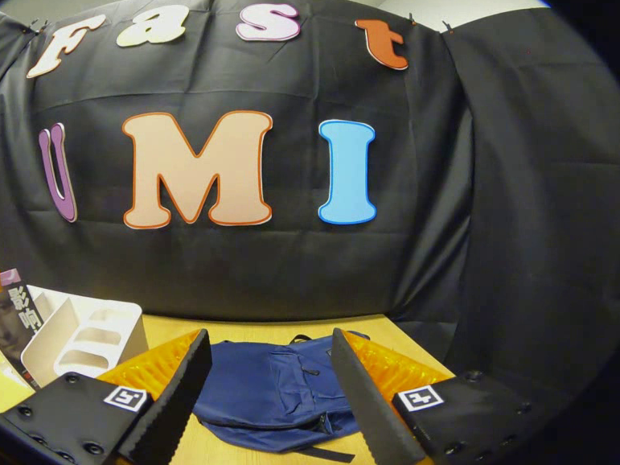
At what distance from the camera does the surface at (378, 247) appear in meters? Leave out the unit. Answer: 0.717
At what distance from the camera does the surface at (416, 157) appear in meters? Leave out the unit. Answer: 0.696
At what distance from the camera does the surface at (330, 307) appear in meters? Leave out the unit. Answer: 0.722
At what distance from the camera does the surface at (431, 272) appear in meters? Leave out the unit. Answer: 0.770
